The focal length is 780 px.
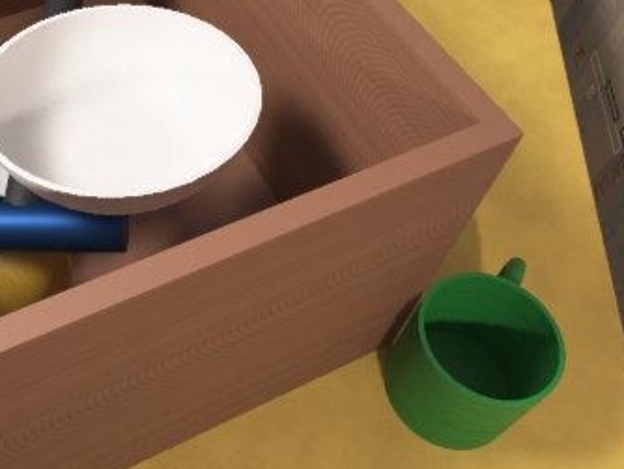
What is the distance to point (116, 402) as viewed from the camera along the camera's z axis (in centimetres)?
35.9

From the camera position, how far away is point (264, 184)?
0.577 meters

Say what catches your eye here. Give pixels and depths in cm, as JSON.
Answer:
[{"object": "mug", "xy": [477, 354], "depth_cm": 53.7}, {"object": "bowl", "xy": [116, 107], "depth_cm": 42.8}]

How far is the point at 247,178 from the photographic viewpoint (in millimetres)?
577

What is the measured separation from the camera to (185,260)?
0.289 m

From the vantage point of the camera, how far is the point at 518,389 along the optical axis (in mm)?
512

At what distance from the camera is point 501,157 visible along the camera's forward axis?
14.10 inches

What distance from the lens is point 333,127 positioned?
45.8 cm

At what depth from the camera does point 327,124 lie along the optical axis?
462 mm
